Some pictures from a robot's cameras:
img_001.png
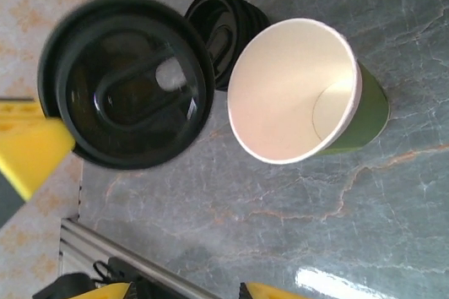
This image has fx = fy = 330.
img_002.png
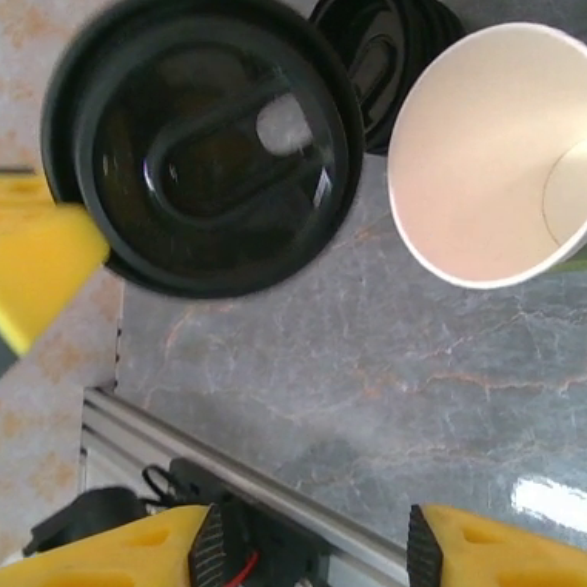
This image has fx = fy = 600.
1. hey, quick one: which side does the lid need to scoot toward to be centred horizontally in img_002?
right
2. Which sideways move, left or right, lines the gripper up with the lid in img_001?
left
